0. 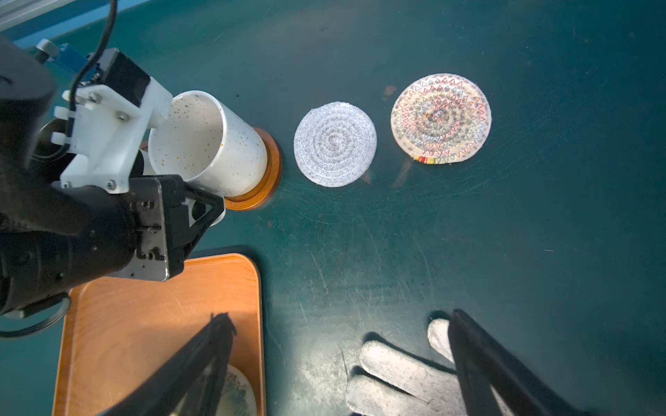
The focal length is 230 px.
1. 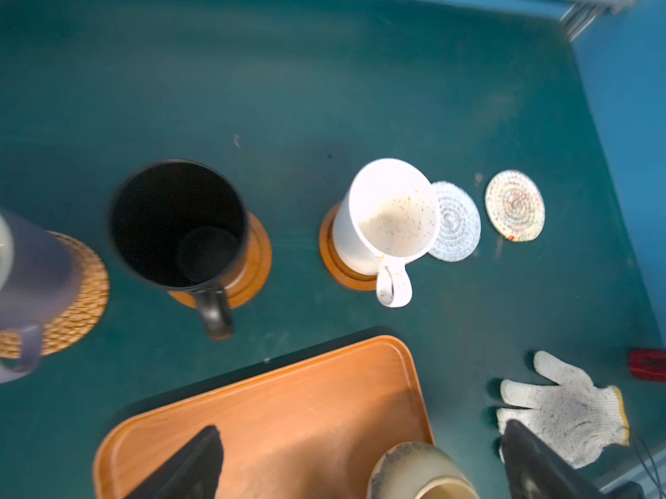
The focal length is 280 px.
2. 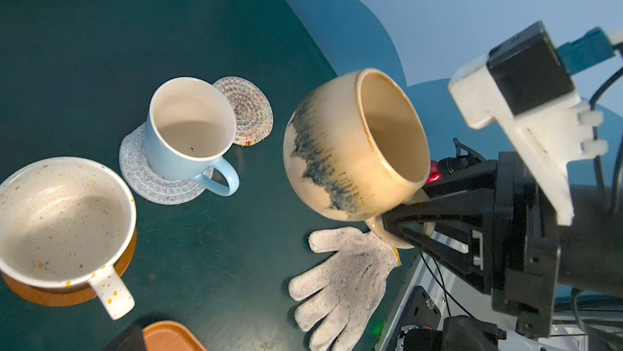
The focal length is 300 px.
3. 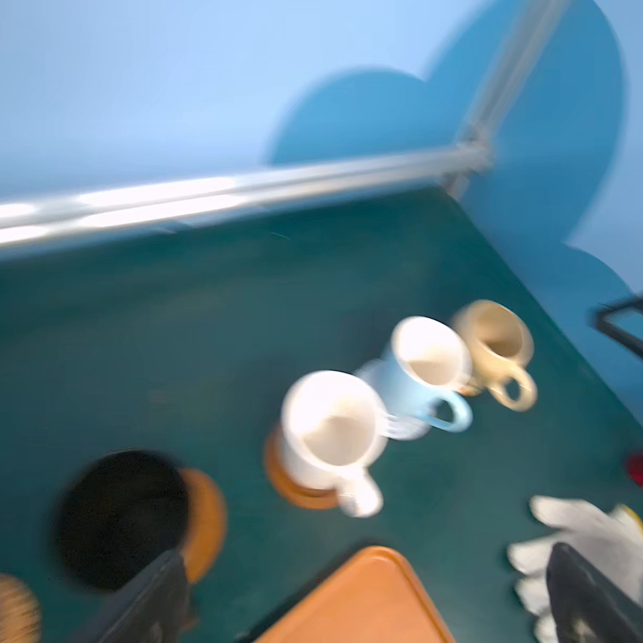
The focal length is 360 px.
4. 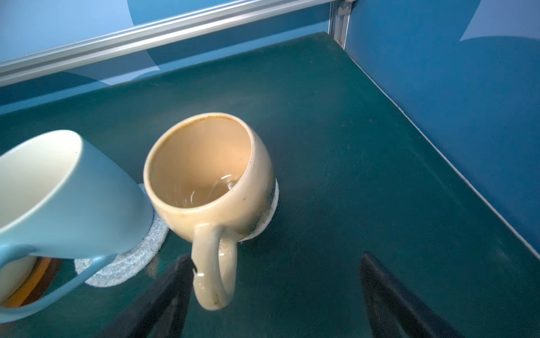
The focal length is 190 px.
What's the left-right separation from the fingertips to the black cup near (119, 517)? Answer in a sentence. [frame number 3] The TCP must translate sideways to align with the black cup near (119, 517), by 0.211 m to the left.
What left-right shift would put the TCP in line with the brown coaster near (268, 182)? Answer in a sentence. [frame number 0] To line the gripper up with the brown coaster near (268, 182), it needs to move 0.082 m to the left.
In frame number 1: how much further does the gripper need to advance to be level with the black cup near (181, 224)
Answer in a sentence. For the fingertips to be even with the black cup near (181, 224), the arm must advance 0.192 m.
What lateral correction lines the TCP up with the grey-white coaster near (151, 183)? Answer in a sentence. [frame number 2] The left/right displacement of the grey-white coaster near (151, 183) relative to the tool tip is 0.163 m to the left.
